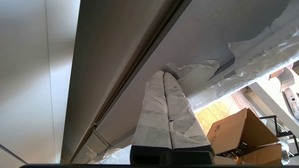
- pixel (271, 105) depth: 23 inches
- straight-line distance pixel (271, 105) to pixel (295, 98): 6 inches
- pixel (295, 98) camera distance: 25 inches
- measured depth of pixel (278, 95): 24 inches
